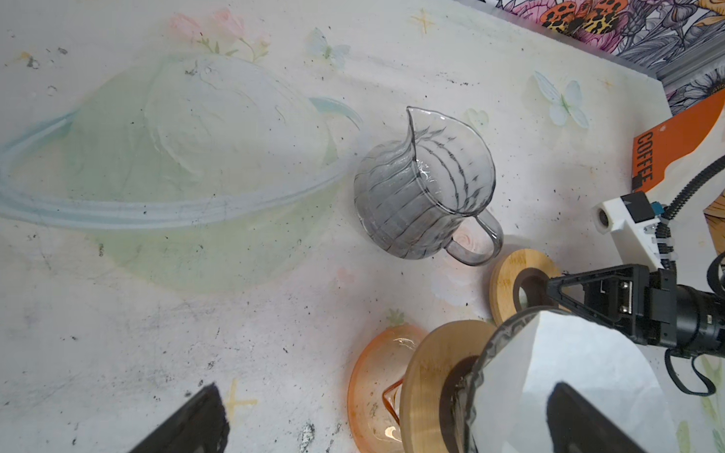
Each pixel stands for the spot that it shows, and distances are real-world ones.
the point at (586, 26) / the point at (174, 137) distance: 66.3 cm
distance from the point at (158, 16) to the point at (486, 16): 40.6 cm
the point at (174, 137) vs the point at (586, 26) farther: the point at (586, 26)
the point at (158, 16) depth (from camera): 29.1 cm
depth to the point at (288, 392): 25.9 cm
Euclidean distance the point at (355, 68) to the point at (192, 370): 29.6 cm
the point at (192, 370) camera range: 24.2 cm
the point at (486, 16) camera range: 45.8 cm
